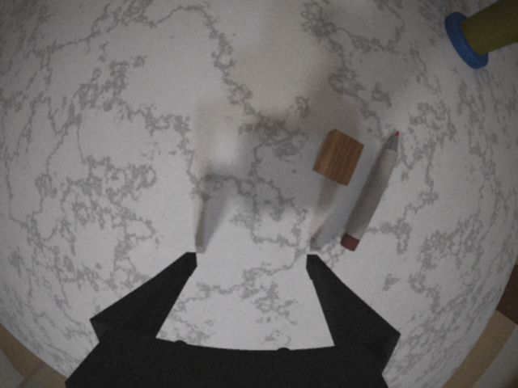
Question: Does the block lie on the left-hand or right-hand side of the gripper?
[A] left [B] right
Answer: B

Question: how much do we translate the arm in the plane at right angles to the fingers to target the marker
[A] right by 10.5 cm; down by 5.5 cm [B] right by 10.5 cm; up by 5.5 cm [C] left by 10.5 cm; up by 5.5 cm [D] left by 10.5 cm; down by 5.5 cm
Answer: B

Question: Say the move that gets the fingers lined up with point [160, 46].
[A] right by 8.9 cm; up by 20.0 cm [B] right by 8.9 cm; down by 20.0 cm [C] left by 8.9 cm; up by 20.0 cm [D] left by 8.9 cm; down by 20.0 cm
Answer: C

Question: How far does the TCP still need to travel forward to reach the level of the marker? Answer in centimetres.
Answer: 0.5 cm

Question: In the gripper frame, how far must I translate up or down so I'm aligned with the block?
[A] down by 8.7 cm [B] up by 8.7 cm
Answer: B

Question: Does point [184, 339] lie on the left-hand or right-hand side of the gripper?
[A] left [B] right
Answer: A

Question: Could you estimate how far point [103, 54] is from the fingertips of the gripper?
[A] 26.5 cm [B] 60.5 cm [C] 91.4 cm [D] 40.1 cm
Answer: A

